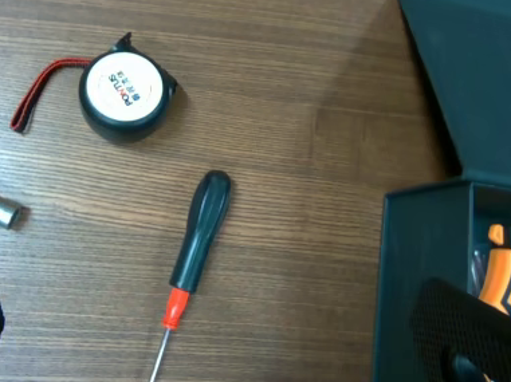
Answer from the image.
Suppose a toy car drives from the round black tape measure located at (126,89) straight to the photo's left side. Does it have to cross the middle of the photo? Answer: no
Of the gripper's right or left sides in the wrist camera view, which one has the round black tape measure? Answer: left
